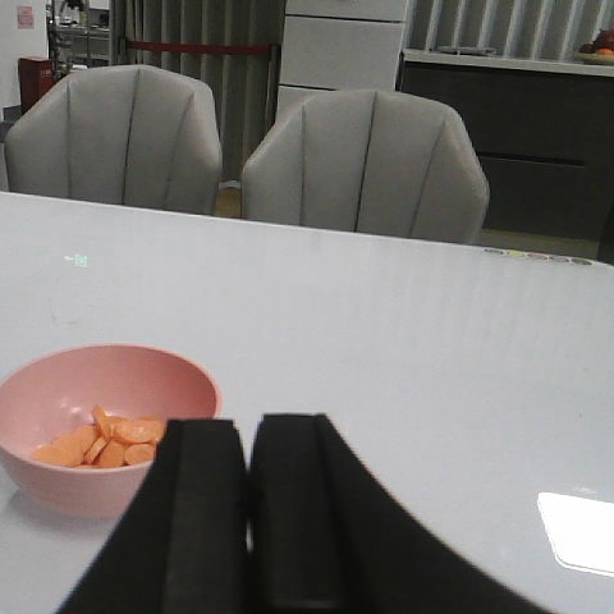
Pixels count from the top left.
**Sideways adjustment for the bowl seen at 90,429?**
About 3.9 in to the left.

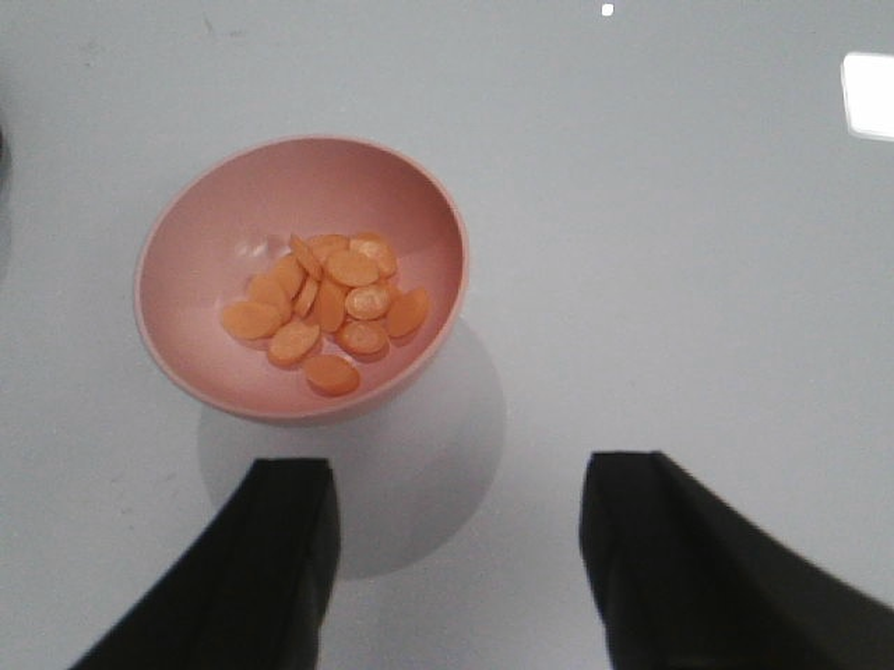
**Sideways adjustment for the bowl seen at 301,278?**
About 2.8 in to the left.

